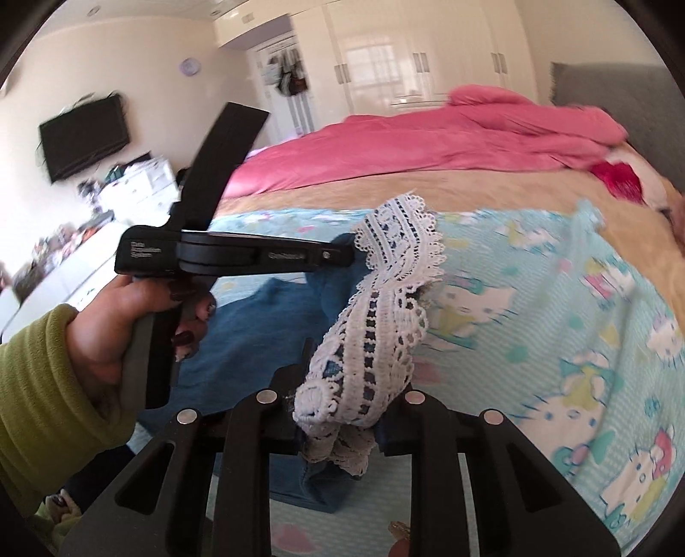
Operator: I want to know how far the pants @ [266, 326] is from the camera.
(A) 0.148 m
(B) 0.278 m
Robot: (B)
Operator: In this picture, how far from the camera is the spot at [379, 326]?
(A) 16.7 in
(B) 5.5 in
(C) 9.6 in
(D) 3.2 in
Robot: (D)
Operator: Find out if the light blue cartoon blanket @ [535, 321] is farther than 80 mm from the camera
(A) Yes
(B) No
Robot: (A)
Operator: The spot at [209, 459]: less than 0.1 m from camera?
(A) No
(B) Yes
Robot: (B)
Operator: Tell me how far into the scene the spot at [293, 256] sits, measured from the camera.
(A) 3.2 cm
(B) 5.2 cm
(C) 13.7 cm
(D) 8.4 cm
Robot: (C)
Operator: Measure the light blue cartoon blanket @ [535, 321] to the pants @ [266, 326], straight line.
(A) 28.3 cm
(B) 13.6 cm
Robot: (A)
